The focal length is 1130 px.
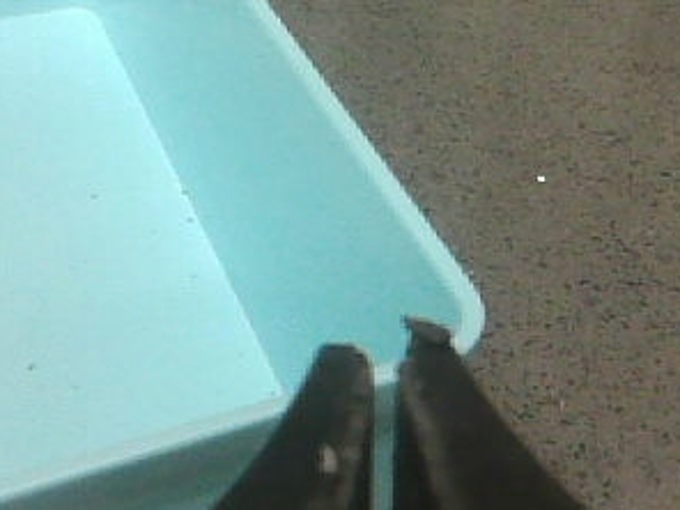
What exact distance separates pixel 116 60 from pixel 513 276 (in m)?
0.17

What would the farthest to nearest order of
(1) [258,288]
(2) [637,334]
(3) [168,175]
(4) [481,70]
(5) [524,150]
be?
1. (4) [481,70]
2. (5) [524,150]
3. (3) [168,175]
4. (2) [637,334]
5. (1) [258,288]

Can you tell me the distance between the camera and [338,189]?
0.25m

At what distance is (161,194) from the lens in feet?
1.23

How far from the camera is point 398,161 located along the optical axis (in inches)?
15.92

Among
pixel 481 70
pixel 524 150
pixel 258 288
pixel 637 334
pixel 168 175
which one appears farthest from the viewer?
pixel 481 70

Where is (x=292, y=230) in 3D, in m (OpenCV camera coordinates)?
(-0.012, -0.006, 0.284)

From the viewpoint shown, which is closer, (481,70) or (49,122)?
(49,122)

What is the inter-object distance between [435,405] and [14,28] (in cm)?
37.8

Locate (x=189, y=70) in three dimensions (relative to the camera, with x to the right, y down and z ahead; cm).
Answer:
(-4.6, -5.6, 34.1)

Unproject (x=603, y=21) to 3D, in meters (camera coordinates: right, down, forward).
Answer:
(0.116, -0.103, 0.489)

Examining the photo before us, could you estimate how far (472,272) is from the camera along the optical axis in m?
0.37

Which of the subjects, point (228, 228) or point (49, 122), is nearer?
point (228, 228)

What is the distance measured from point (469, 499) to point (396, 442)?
22mm

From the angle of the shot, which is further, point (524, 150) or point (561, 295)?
point (524, 150)

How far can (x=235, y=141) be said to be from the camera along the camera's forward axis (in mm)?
313

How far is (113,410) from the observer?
1.018 ft

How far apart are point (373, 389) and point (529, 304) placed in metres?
0.26

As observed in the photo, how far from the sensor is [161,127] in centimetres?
38.7

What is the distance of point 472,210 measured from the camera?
15.32 inches

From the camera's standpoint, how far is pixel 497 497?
0.08m

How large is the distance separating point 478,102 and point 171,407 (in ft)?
0.62

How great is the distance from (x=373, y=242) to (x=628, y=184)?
0.19 metres
